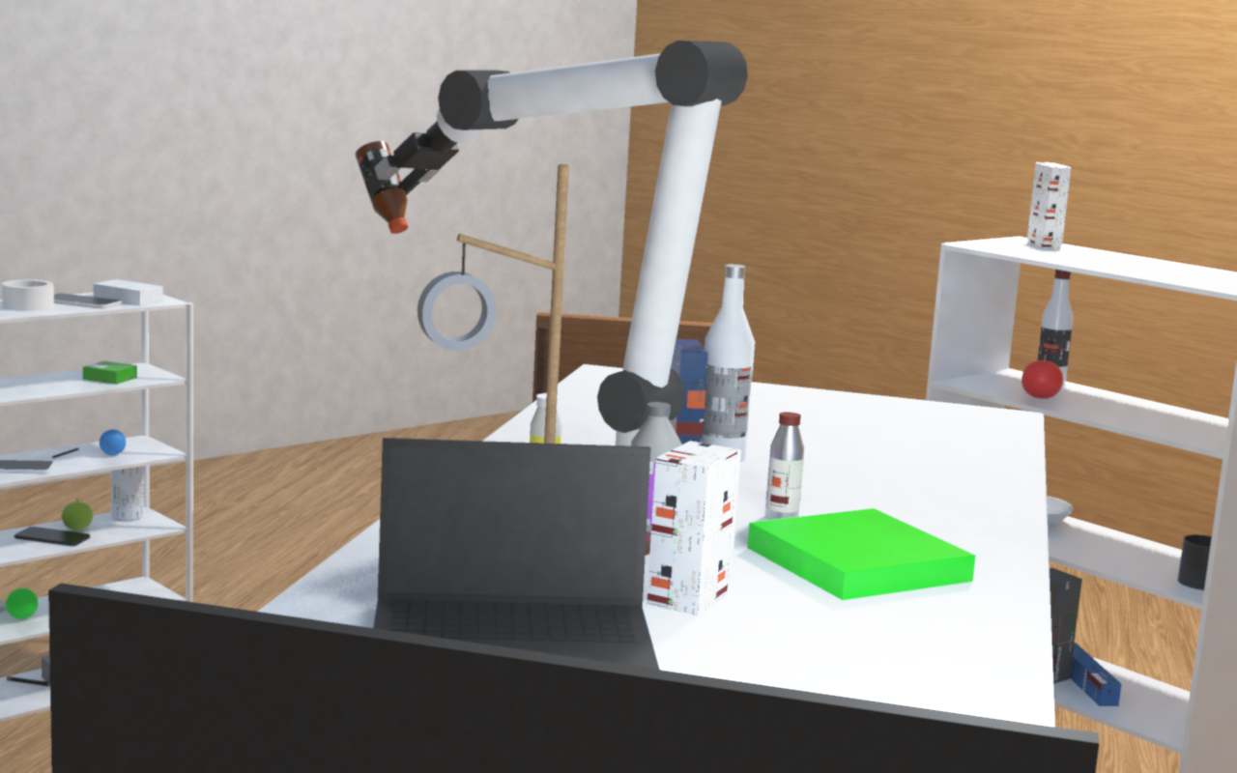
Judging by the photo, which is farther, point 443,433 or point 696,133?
point 443,433

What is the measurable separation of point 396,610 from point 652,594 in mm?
300

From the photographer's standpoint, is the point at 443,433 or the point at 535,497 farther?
the point at 443,433

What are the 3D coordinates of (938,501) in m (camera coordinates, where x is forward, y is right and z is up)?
(2.471, 0.467, -0.167)

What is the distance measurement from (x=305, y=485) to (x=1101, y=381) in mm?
2480

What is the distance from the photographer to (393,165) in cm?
263.8

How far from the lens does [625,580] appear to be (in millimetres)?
1929

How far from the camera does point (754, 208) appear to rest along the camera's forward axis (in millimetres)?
6125

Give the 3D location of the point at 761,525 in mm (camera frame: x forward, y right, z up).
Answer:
(2184, 184, -179)

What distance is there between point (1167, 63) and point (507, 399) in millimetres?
2701

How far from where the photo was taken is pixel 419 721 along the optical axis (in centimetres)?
141.3

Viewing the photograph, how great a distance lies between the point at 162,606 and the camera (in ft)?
4.75

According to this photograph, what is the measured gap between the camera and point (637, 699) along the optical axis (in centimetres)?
136.3

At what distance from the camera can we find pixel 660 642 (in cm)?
186.0

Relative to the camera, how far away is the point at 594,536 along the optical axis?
192.0 cm

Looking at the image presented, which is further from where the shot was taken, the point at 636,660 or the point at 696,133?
the point at 696,133

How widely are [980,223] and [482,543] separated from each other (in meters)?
3.81

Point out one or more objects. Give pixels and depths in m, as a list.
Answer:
- bottle (389, 192): 2.695 m
